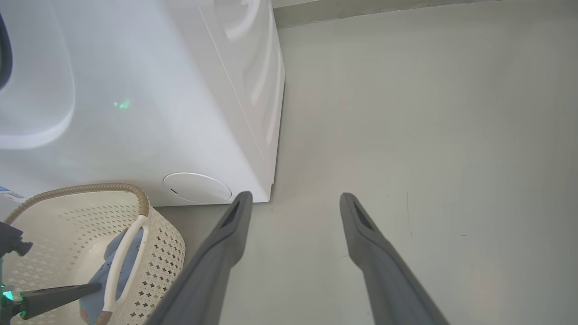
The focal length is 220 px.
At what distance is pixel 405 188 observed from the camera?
37.2cm

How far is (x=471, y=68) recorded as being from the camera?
20.15 inches

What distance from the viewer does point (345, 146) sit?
450mm

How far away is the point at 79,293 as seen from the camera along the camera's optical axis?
255 millimetres

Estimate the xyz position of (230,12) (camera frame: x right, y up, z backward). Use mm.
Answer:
(-65, 168, -254)

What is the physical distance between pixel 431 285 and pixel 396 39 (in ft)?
2.108

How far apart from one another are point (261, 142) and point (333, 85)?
0.317m

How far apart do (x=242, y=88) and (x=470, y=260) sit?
0.376 meters

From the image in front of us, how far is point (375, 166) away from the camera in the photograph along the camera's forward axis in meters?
0.410

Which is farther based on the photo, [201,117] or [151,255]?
[151,255]

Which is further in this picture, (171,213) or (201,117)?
(171,213)

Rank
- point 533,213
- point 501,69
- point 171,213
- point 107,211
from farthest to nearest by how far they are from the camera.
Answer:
1. point 501,69
2. point 171,213
3. point 107,211
4. point 533,213

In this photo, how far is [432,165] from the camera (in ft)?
1.267

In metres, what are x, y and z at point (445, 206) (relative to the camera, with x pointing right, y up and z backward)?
(0.242, -0.071, -0.341)

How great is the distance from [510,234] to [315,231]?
27.1cm

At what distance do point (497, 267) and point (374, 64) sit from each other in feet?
1.651

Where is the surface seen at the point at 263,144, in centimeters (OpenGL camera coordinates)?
(-3.9, 2.7, -36.9)

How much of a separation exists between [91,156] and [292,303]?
34.0cm

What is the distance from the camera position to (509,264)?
279 mm

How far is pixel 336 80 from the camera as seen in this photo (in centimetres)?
58.6

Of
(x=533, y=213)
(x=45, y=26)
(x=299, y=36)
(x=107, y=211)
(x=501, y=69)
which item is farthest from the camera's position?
(x=299, y=36)

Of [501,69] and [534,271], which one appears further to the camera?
[501,69]

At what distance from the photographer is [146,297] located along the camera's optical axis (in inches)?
10.64
